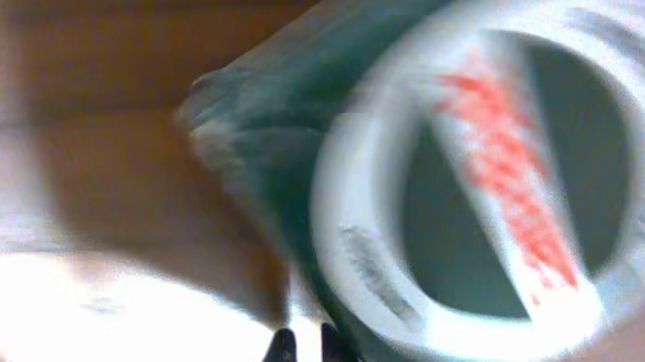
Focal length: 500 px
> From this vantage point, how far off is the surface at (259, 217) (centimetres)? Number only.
9
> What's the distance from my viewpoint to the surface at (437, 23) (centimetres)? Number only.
8
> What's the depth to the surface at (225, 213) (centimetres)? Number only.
9
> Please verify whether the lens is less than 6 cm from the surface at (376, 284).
No.
